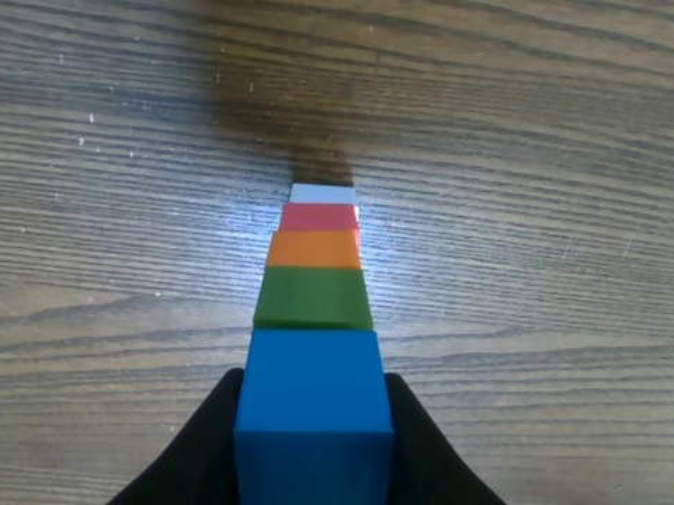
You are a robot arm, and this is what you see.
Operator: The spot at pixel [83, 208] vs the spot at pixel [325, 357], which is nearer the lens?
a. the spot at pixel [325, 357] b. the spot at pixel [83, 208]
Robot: a
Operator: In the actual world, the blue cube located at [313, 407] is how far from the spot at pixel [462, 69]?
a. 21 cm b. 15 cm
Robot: b
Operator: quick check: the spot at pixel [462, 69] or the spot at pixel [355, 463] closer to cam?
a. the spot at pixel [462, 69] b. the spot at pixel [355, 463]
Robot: b
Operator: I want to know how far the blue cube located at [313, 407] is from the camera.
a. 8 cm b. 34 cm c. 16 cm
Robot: a
